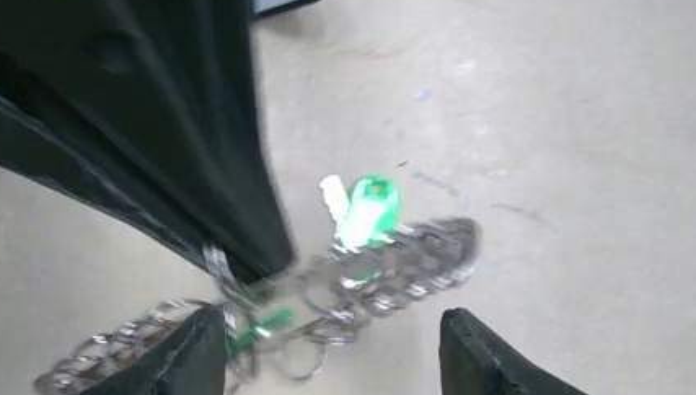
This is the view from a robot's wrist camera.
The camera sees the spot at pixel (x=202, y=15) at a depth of 5.7 inches.
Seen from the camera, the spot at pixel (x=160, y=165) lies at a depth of 5.2 inches.
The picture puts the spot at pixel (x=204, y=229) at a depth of 5.9 inches.
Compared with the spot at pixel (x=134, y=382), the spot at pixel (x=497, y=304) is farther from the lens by 8.8 inches.
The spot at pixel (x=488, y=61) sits 13.9 inches from the camera.
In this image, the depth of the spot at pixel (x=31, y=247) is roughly 11.7 inches.
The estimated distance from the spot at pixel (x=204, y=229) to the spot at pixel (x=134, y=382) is 2.2 inches.
